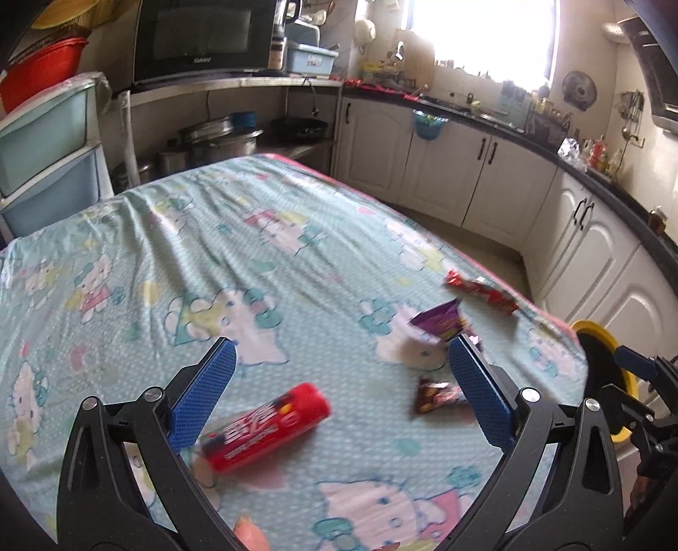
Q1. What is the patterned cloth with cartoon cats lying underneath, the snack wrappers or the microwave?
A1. The patterned cloth is underneath the snack wrappers.

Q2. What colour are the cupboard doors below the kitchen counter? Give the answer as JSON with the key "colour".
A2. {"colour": "white"}

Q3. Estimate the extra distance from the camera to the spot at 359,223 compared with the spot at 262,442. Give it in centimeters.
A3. about 23.7cm

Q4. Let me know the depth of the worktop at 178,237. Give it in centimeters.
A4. about 30.8cm

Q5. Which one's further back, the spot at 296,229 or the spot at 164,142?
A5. the spot at 164,142

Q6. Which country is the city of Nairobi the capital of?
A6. Nairobi is the capital of Kenya.

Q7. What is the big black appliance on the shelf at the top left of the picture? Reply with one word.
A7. Microwave

